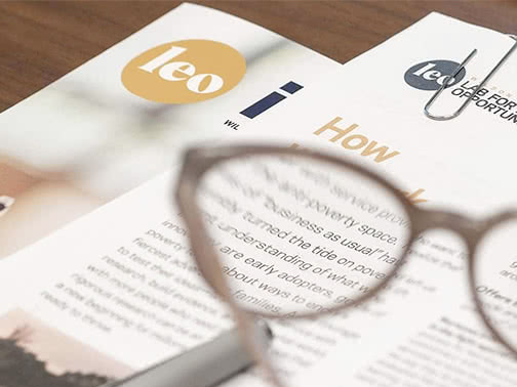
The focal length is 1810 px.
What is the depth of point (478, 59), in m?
0.588
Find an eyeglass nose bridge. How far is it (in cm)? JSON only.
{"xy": [448, 223], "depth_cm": 47.2}
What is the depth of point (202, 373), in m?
0.467
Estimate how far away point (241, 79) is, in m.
0.582
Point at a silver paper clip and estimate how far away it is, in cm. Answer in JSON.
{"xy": [474, 89], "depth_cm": 57.5}
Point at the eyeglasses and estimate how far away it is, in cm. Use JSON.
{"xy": [513, 265], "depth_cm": 50.1}
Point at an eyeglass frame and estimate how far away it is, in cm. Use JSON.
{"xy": [470, 235], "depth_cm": 47.2}
